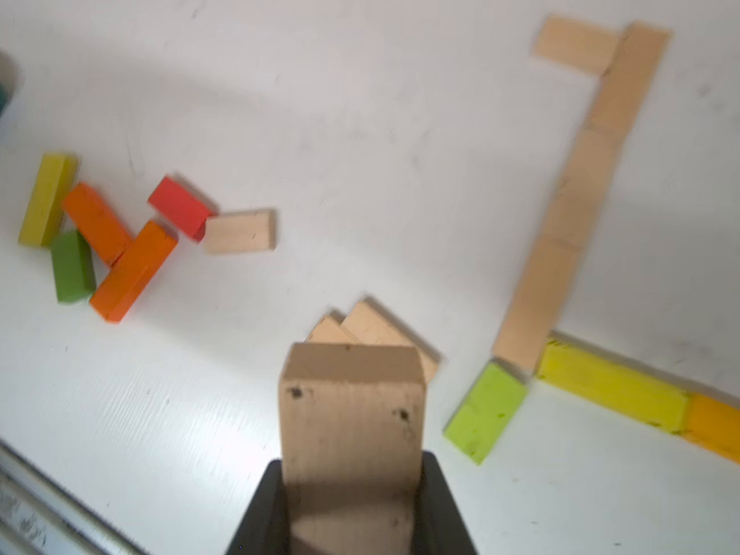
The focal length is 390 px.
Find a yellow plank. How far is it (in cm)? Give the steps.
Position in the image: (612, 385)
Opposite edges: (606, 407), (623, 366)
Size in pixels = sqrt((623 - 606)^2 + (407 - 366)^2) = 44 px
Real size: about 2.9 cm
Depth = focal length * real size / size in pixels = 390 * 2.9 / 44 = 25.7 cm
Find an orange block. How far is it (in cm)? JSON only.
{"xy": [727, 431], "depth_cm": 24.5}
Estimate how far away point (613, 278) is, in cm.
29.5
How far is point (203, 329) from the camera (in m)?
0.335
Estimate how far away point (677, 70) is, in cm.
31.6
